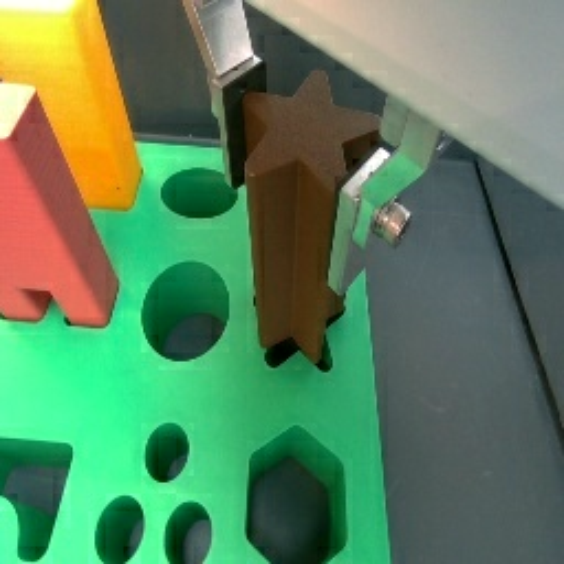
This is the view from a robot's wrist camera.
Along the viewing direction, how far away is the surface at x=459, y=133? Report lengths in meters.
0.068 meters
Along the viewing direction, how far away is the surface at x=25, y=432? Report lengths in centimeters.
17.3 centimeters
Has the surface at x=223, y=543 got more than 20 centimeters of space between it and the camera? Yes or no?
No
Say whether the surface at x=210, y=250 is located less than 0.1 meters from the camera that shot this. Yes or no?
No
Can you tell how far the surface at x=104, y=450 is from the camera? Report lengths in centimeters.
17.1 centimeters
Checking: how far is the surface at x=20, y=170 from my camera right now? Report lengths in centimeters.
12.8 centimeters
